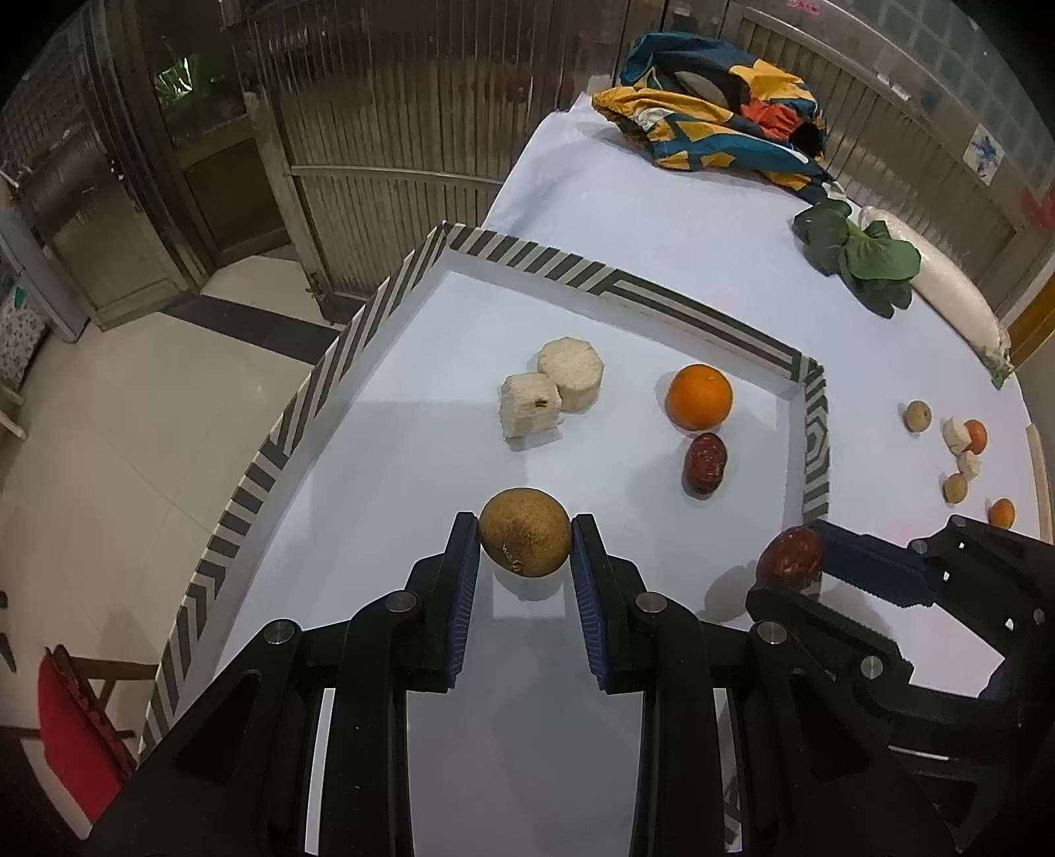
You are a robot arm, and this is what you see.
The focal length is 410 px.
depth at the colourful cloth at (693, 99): 28 cm.
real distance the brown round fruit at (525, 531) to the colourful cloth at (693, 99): 43 cm.
